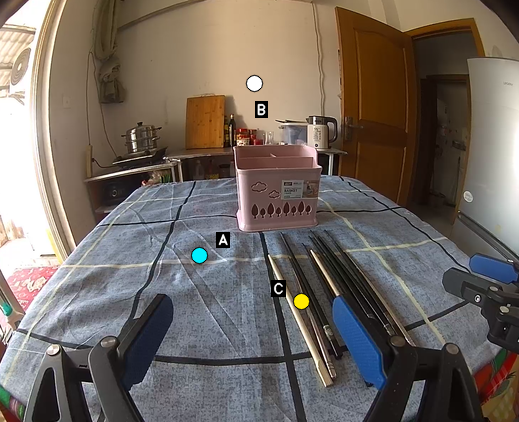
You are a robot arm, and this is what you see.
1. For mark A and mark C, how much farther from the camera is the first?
~8.5 centimetres
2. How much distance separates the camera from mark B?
~158.0 centimetres
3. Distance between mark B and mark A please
~169.8 centimetres
